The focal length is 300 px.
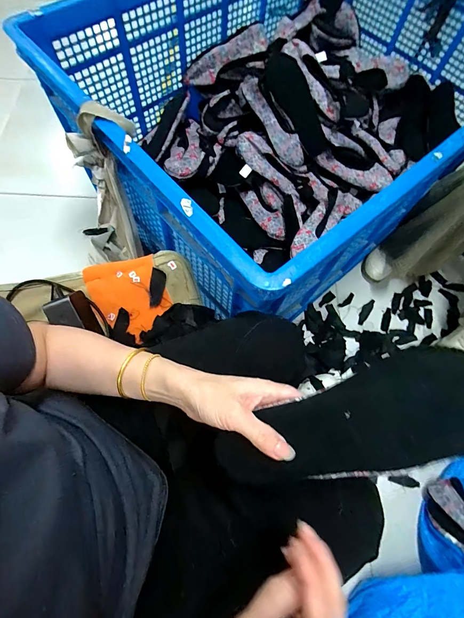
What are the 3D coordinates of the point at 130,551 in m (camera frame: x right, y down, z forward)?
(-0.113, 0.271, 0.334)

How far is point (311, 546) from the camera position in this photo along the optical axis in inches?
8.83

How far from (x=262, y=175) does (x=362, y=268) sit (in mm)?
466

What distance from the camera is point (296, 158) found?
814 millimetres

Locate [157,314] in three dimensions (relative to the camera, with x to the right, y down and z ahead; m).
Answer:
(-0.124, 0.009, 0.494)

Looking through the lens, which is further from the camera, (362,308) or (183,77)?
(362,308)

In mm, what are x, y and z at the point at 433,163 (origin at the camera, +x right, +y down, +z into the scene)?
(301, -218, 447)

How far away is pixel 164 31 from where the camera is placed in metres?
0.668

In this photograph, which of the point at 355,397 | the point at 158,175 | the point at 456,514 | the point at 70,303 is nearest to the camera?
the point at 355,397

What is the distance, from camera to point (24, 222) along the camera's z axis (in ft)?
3.486

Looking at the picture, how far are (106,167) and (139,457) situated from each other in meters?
0.447

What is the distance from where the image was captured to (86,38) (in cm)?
56.2

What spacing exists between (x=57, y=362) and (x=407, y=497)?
0.889 meters

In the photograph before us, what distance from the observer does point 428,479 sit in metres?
0.782

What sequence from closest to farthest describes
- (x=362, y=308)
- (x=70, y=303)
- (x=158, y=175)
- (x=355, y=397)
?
(x=355, y=397)
(x=158, y=175)
(x=70, y=303)
(x=362, y=308)

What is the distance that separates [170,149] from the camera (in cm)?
73.9

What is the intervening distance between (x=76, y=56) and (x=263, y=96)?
414 millimetres

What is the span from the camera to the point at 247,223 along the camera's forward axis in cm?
85.4

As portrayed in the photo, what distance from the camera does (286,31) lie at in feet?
2.632

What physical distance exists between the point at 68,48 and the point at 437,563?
130.5cm

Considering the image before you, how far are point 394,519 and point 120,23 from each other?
4.176 ft

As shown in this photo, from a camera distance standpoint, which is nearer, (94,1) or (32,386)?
(32,386)

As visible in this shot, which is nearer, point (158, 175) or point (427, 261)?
point (158, 175)
